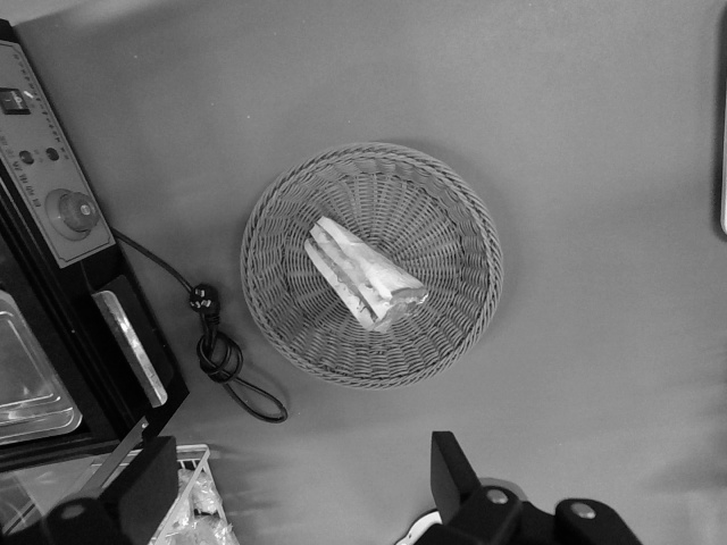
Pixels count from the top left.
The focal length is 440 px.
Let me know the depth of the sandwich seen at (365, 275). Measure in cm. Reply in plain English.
44.6 centimeters, roughly.
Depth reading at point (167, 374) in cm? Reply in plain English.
Around 57.1 centimeters.
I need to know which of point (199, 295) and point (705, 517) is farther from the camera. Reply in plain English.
point (705, 517)
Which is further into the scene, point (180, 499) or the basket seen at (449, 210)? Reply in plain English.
Point (180, 499) is more distant.
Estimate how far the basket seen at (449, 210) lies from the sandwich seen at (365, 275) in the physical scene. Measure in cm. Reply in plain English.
Estimated: 13.1 centimeters.
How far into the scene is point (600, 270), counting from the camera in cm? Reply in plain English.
52.3 centimeters or so.
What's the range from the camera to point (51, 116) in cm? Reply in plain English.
Depth: 48.6 centimeters.
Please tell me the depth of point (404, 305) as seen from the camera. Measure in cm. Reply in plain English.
Somewhere near 44.9 centimeters.
